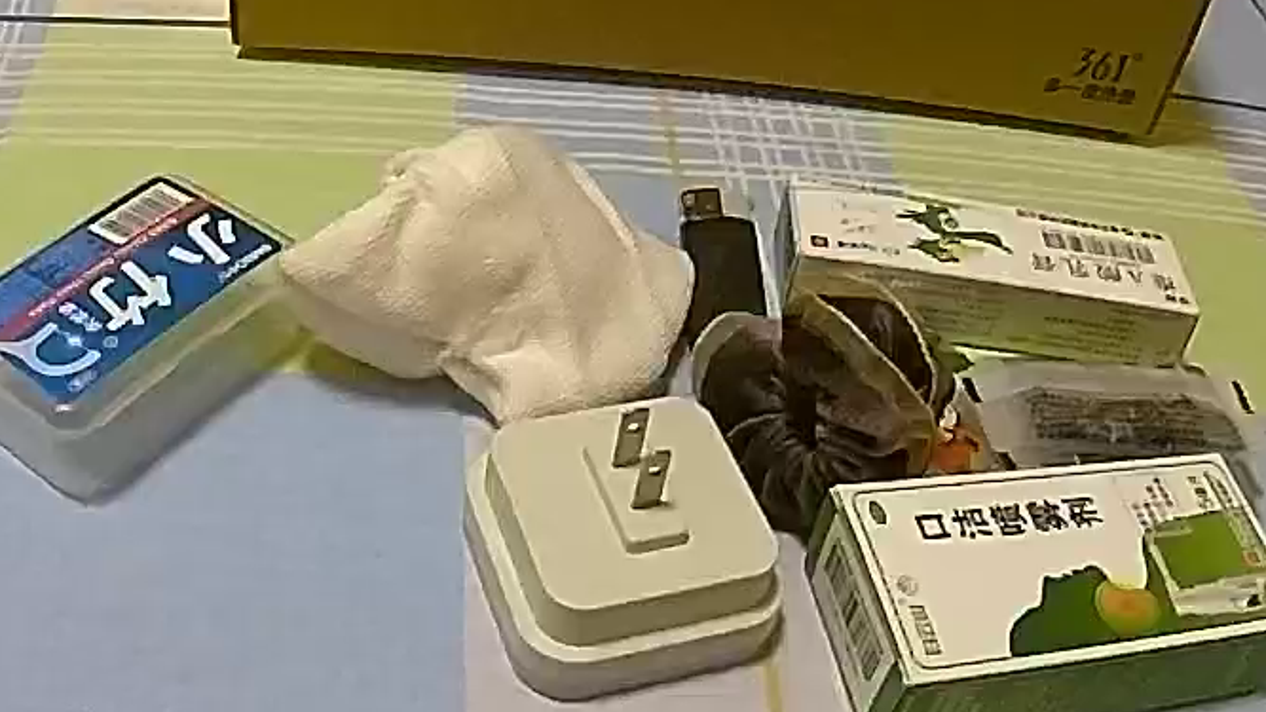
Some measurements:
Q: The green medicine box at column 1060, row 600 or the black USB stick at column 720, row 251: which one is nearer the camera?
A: The green medicine box is closest.
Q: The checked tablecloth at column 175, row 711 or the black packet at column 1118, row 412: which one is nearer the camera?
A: The checked tablecloth is closest.
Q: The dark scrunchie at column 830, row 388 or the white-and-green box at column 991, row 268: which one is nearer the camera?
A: The dark scrunchie is closest.
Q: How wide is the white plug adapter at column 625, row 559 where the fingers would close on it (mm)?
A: About 66 millimetres.
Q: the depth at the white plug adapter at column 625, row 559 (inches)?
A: 12.1 inches from the camera.
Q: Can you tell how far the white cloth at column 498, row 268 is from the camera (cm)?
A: Close to 34.5 centimetres.
